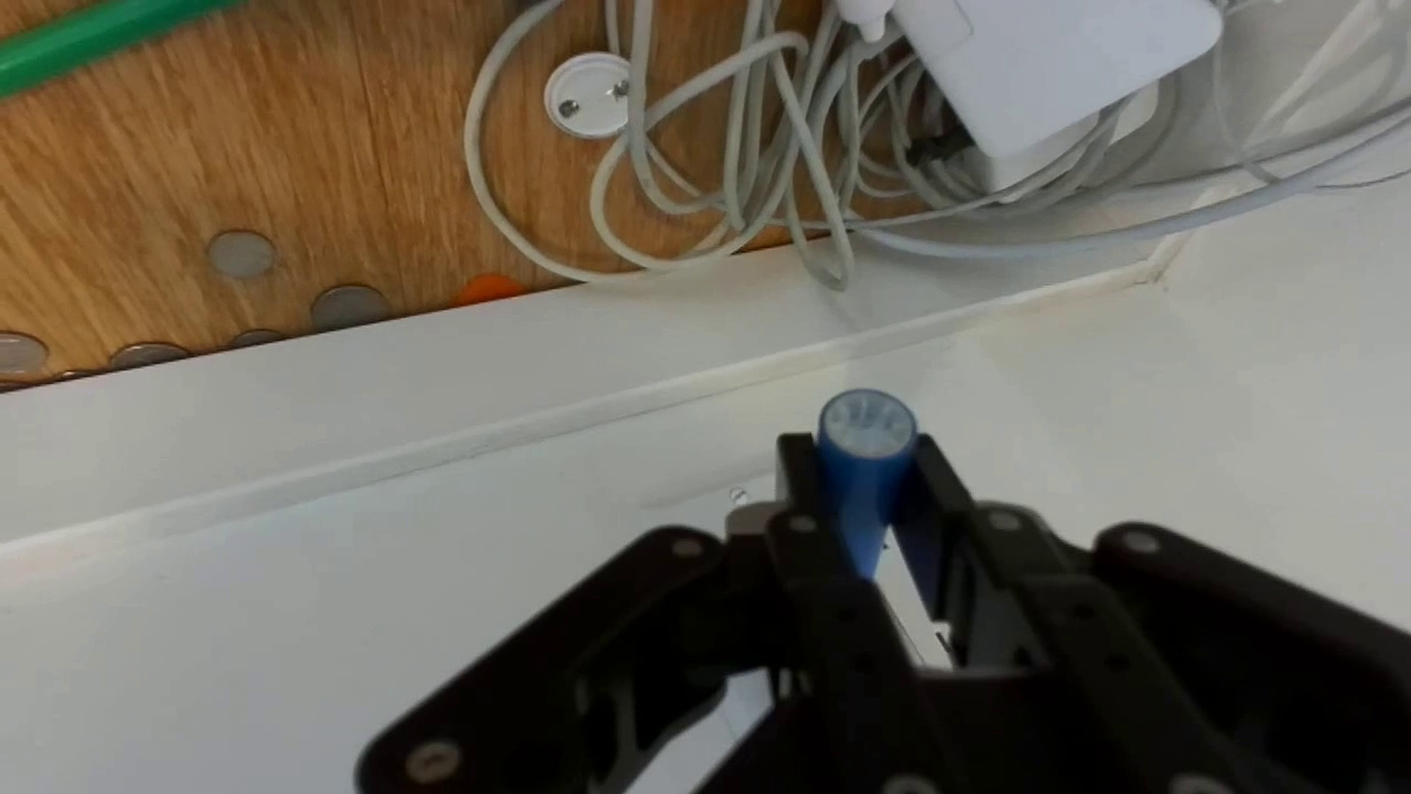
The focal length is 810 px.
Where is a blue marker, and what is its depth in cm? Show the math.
Location: (864, 420)
Opposite edges: (822, 471), (898, 490)
Size in pixels = √((898 - 822)² + (490 - 471)²) = 78 px
True size ≈ 1.5 cm
Distance from the camera = focal length · true size / size in pixels = 810 · 1.5 / 78 = 15.6 cm
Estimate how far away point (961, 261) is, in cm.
37.6
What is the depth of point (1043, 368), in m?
0.361
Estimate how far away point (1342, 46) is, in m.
0.315
